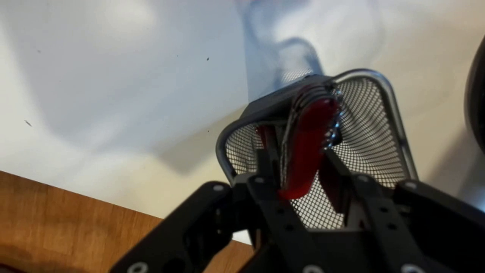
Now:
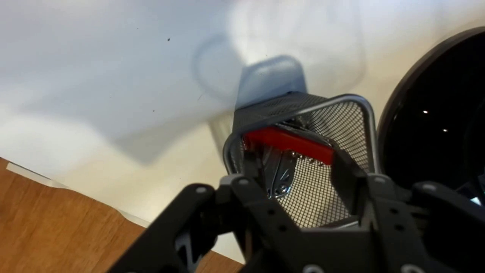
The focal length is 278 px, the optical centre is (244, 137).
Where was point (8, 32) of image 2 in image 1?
[72, 89]
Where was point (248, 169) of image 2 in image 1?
on the gripper
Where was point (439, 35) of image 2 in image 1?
out of view
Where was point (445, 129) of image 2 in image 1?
out of view
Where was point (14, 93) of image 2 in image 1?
[88, 141]
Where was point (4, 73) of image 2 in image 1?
[77, 125]
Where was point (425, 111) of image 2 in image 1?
out of view
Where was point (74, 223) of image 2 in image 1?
hidden
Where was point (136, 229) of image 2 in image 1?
hidden
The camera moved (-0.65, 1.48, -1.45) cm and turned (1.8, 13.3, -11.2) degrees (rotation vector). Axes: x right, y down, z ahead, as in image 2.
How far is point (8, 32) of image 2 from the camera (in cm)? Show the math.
In image 1: (72, 89)
Lens distortion: small
Without the rotation = (72, 89) rotated by (-1.8, -13.3, 11.2) degrees = (-16, 44)
Parallax in x = -16 - 8 = -24 px
Pixels from centre = -16 - 244 = -260 px
Depth = (focal length * move right - pixels from centre * move ahead) / parallax = (278 * (-0.65) - (-260) * (-1.45)) / (-24) = (-180.7 - 377) / (-24) = -557.7 / (-24) = 23.2 cm
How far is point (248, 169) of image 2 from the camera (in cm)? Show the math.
In image 1: it moves with the camera, so can't triangulate
Depth by eye: about 14.0 cm
